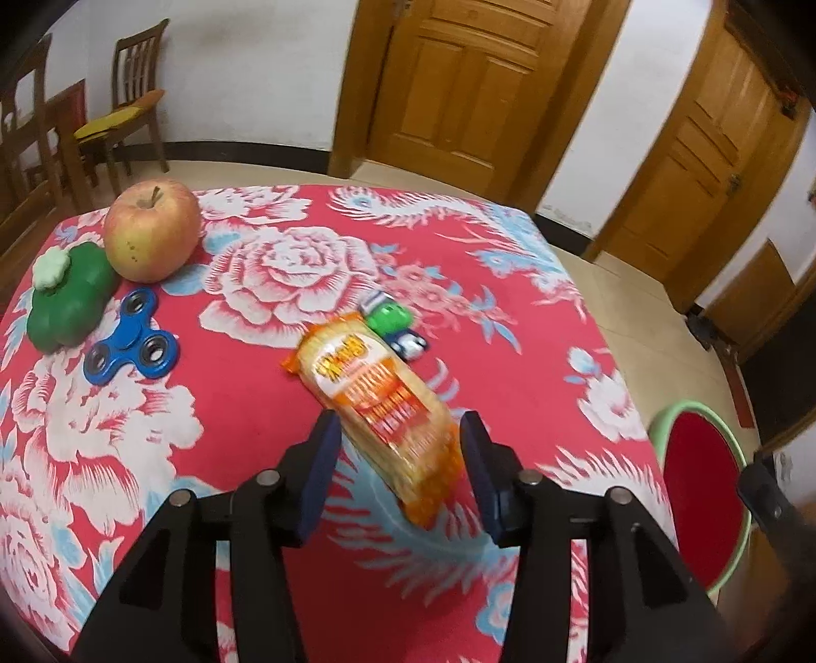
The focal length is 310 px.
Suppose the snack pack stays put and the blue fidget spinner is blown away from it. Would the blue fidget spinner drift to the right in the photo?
no

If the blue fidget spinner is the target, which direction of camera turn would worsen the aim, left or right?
right

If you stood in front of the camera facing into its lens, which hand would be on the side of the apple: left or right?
right

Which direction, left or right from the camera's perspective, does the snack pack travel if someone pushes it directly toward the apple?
left

